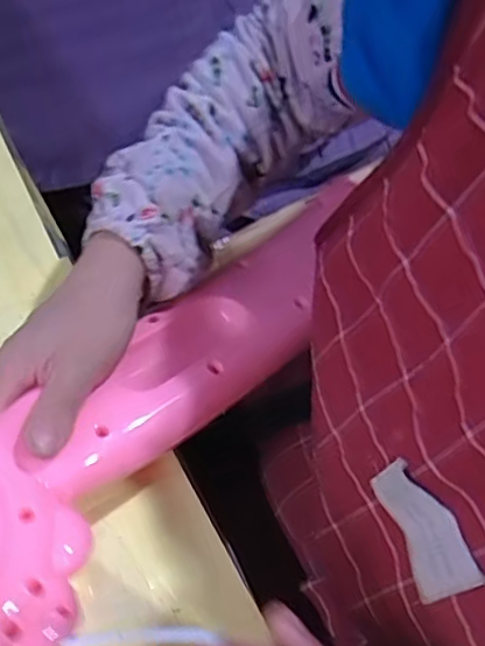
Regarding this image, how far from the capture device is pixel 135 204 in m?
0.369

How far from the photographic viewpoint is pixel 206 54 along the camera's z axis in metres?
0.433

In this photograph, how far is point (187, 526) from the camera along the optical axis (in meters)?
0.370

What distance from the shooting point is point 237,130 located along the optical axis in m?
0.413

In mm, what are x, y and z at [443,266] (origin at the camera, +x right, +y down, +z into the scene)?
(80, -20, 298)

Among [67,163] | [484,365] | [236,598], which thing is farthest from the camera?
[67,163]

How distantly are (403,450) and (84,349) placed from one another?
0.164 m

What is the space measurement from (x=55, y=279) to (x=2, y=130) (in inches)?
6.14

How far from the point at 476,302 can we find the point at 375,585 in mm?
154

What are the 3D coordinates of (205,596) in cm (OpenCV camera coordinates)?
(-2.0, 15.4, 35.3)

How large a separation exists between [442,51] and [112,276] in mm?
175

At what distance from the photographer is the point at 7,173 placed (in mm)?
509

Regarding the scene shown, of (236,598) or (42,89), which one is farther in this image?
(42,89)

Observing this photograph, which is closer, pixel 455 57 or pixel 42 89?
pixel 455 57

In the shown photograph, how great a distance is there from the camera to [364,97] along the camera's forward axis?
1.236 ft

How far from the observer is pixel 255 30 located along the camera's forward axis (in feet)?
1.406

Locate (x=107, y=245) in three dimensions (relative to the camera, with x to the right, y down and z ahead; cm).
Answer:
(-7.5, -4.1, 36.2)

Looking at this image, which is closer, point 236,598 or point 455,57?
point 455,57

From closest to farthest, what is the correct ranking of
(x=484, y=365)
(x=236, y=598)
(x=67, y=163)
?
(x=484, y=365) < (x=236, y=598) < (x=67, y=163)

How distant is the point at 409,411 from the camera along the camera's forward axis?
31.1 centimetres

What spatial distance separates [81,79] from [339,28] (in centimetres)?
51.8

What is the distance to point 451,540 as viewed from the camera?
30.0 centimetres

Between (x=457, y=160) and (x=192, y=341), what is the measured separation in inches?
6.45
